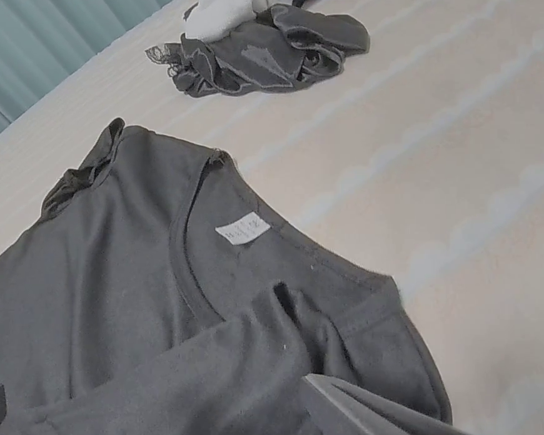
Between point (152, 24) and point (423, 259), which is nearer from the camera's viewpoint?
point (423, 259)

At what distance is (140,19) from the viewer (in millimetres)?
1335

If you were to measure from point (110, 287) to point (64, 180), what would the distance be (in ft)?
0.61

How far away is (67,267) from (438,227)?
290 millimetres

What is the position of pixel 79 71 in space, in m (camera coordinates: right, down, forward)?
(-0.683, -0.570, 1.007)

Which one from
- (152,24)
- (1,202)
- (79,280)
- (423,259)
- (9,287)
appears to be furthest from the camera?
(152,24)

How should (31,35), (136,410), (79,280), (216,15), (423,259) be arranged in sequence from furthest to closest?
(31,35)
(216,15)
(79,280)
(423,259)
(136,410)

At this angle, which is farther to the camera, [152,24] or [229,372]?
[152,24]

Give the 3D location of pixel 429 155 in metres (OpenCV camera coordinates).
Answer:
(0.104, -0.039, 0.214)

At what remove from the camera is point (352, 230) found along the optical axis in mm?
200

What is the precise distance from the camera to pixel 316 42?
312mm

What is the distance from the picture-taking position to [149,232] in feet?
0.82

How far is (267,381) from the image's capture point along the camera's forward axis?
0.473 feet

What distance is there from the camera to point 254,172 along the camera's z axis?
0.26 m

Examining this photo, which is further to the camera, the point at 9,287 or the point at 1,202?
the point at 1,202

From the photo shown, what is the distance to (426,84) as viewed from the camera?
0.26 metres

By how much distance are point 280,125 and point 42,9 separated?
1.55m

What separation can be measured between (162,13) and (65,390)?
46.43 inches

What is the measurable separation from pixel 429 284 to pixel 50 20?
5.624 feet

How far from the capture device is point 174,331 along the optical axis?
0.597 ft

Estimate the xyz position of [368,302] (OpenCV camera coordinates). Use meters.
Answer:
(0.047, 0.039, 0.157)

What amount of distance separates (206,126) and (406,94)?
0.637 feet

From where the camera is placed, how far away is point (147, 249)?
240 mm
